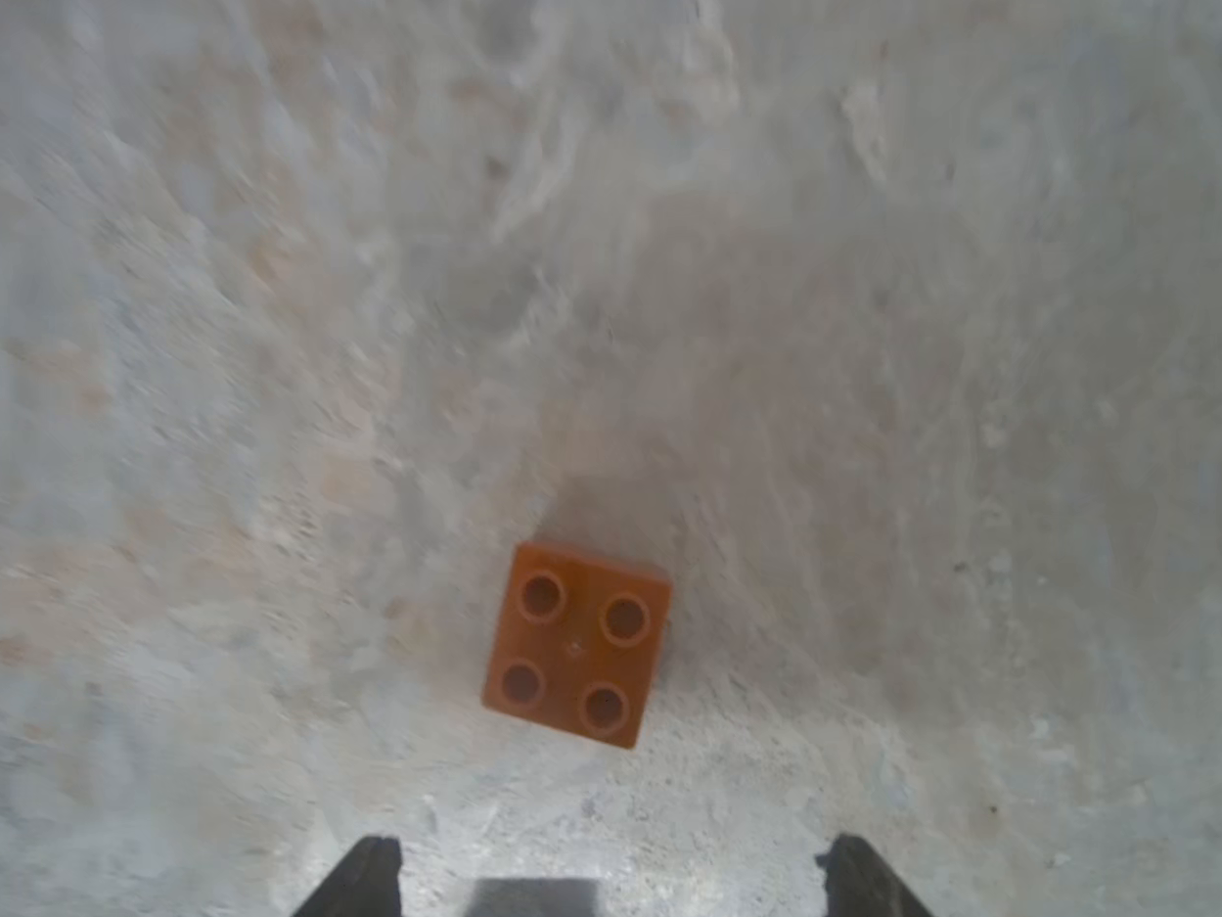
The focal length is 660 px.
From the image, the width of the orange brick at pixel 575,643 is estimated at 1.3 in.
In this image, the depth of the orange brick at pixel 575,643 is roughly 5.1 in.
